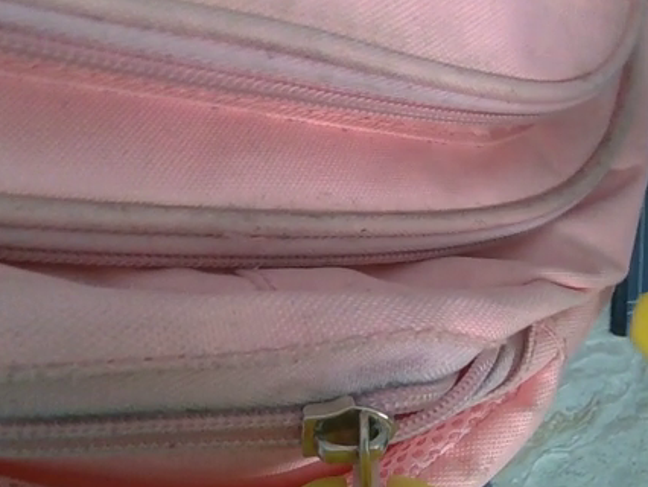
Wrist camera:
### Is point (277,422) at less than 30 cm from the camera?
yes

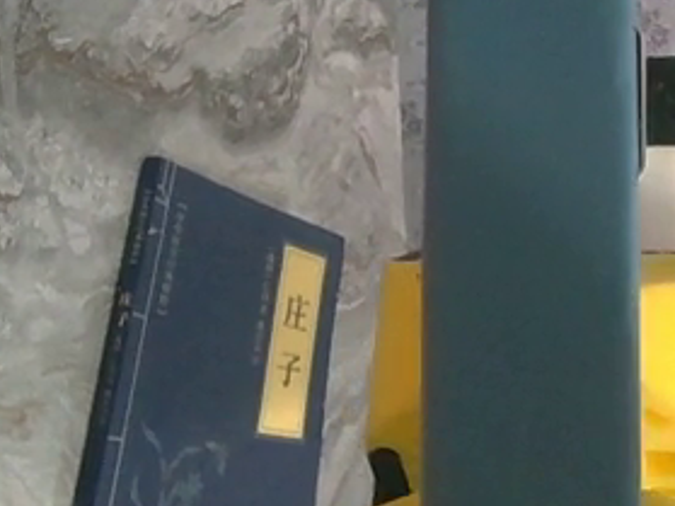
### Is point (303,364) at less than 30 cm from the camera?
no

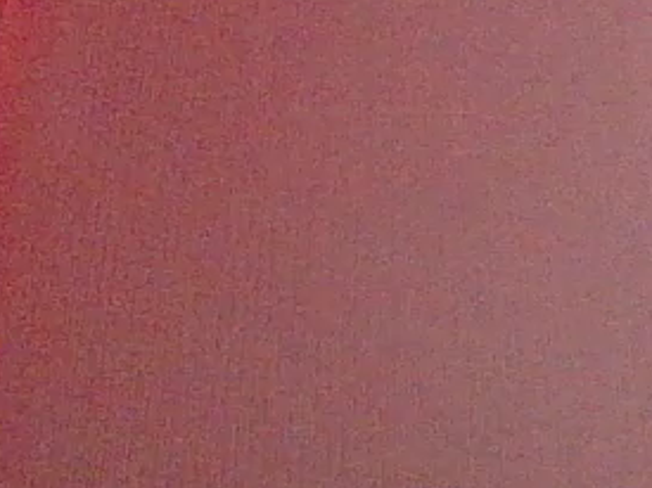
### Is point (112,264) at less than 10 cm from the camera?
yes

